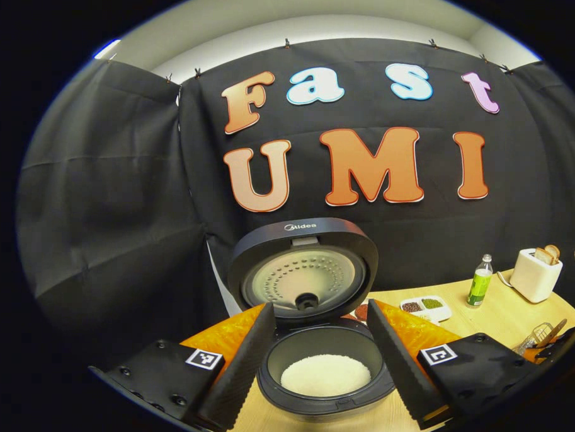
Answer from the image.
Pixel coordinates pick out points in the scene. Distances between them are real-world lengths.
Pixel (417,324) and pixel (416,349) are 2.8 cm apart.
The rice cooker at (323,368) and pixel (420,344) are 36.9 cm apart.
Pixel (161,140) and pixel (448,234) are 128.0 cm apart.
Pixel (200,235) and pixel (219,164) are 40.0 cm apart.
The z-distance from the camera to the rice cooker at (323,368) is 29.9 cm.
